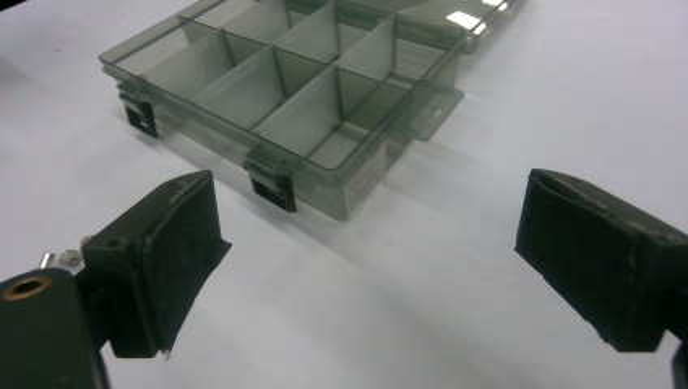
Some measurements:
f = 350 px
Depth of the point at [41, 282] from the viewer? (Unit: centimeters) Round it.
Close to 6 centimeters.
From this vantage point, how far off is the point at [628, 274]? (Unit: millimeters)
Estimated at 67 millimeters.
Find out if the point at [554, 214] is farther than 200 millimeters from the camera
no
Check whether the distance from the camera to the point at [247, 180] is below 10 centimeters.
no
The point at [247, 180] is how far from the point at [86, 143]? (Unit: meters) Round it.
Looks like 0.13 meters.
